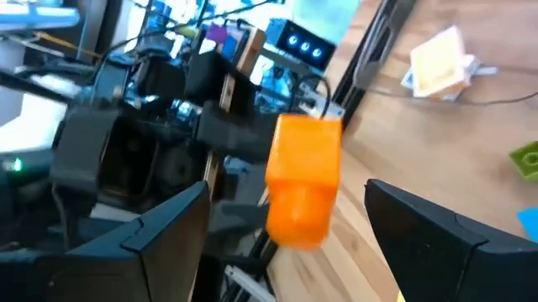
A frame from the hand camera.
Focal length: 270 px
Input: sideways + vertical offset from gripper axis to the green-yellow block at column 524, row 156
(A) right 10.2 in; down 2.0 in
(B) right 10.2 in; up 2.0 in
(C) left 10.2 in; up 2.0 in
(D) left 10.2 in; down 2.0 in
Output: A
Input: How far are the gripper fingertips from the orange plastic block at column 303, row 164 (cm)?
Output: 1.7 cm
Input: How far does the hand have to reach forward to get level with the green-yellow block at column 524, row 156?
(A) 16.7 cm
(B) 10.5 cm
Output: A
